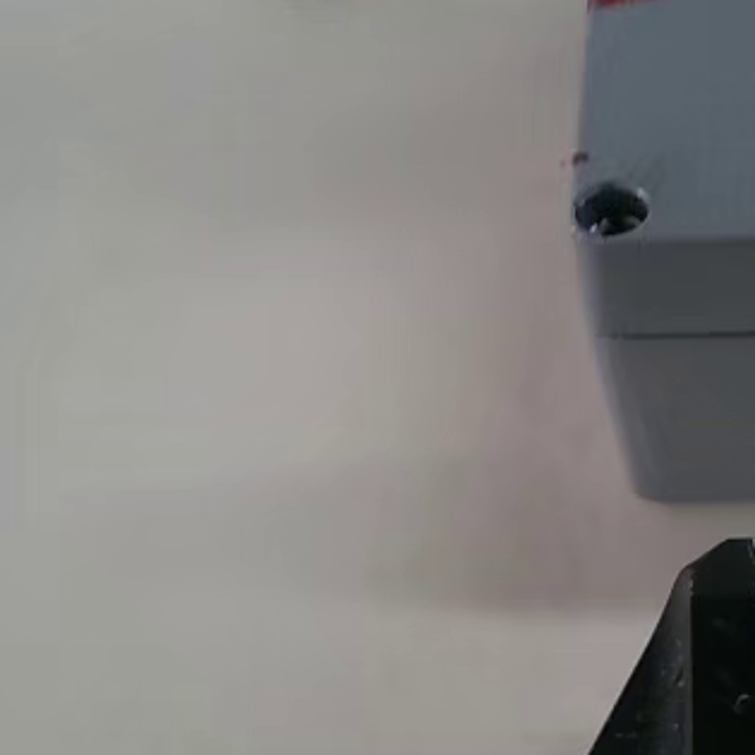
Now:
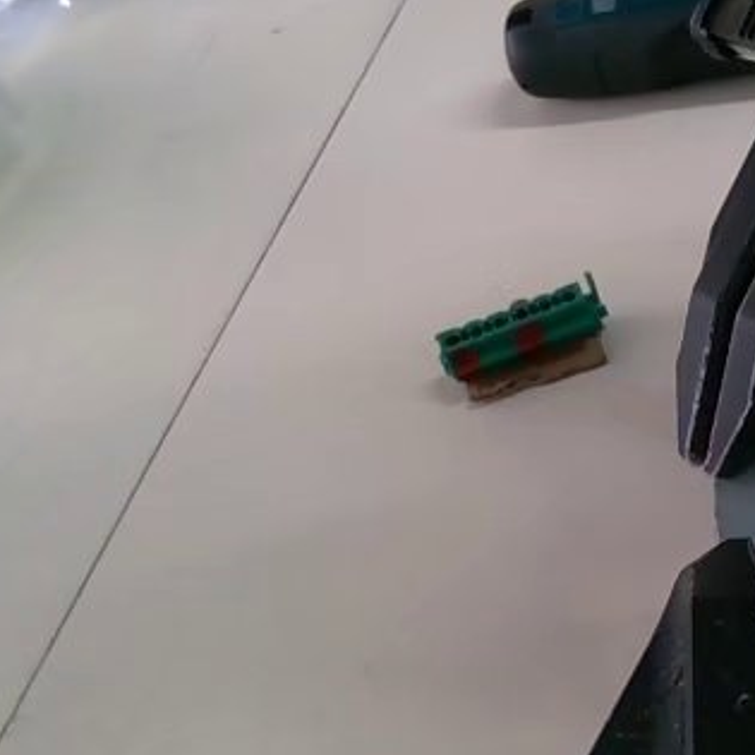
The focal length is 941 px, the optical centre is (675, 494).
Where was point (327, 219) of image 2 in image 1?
out of view
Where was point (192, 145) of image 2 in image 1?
out of view
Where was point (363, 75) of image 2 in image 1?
out of view
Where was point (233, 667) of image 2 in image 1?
out of view
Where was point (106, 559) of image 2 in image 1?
out of view
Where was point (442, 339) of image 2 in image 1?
out of view
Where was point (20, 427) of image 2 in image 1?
out of view
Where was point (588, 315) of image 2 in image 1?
out of view
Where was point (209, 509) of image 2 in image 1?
out of view
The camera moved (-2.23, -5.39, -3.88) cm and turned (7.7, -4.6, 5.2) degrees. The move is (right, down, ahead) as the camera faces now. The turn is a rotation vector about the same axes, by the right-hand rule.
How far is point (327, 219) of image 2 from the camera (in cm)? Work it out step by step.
Match in image 1: out of view, so can't triangulate
Depth by eye ≈ 34.3 cm
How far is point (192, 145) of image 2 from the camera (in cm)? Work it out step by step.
Match in image 1: out of view, so can't triangulate
Depth by eye ≈ 39.0 cm
